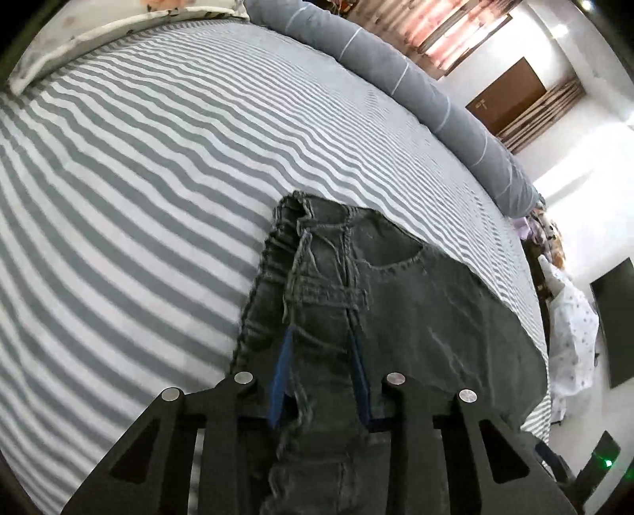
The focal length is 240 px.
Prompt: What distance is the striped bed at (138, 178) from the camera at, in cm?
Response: 11.4 centimetres

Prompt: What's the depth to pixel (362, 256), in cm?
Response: 17.4 centimetres

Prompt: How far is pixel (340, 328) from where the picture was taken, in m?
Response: 0.134 metres

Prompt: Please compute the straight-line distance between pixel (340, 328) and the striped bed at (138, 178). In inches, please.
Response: 6.1 inches

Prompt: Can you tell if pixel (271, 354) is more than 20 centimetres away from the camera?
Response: no

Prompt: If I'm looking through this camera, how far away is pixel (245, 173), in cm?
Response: 16.1 centimetres

